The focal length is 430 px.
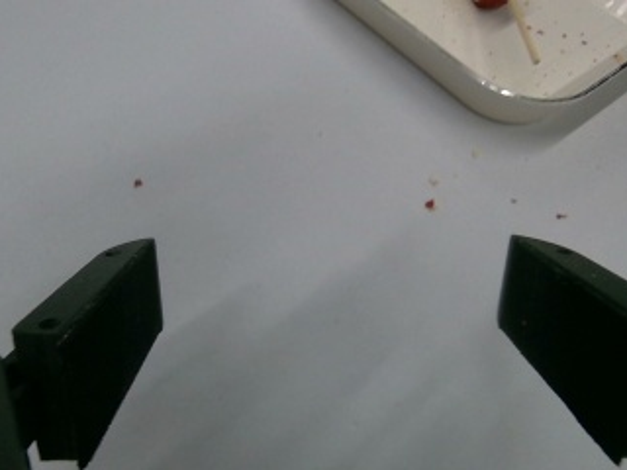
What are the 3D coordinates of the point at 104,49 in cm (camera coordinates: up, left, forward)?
(7.8, 8.8, 17.3)

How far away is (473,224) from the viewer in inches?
5.91

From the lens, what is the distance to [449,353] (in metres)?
0.127

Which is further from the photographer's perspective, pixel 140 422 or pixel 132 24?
pixel 132 24

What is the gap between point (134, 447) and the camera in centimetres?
10.6

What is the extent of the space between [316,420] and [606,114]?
172mm

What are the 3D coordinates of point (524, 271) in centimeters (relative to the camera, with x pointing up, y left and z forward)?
(-0.8, -4.4, 9.1)

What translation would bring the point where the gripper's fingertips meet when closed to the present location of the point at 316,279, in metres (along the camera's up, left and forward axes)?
(-0.006, 0.002, 0.020)

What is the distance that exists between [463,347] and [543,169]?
81 mm

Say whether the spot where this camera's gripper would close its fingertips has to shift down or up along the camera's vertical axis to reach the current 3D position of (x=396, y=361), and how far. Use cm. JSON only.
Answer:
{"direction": "down", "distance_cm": 2.9}

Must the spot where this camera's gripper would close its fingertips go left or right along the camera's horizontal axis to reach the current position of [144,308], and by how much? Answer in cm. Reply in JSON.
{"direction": "left", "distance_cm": 3.8}

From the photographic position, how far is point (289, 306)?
5.06 inches

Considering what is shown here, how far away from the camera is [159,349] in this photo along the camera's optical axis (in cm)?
11.8

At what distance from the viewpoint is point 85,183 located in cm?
14.1

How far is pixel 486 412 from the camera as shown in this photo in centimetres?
12.0

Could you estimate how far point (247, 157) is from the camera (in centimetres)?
15.4

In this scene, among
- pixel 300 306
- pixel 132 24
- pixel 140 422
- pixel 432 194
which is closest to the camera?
pixel 140 422

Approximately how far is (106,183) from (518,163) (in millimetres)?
151

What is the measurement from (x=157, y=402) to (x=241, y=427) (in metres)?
0.024

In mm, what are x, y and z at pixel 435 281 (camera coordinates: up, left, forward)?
(-15, -39, 138)

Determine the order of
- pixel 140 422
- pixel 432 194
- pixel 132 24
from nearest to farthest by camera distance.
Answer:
pixel 140 422
pixel 432 194
pixel 132 24

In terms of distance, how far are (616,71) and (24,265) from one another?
22.1cm

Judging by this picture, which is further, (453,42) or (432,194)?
(453,42)

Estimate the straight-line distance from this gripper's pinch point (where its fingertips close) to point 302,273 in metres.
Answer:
0.022

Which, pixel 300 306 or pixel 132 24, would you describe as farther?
pixel 132 24

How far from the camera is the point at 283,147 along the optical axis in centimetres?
15.8
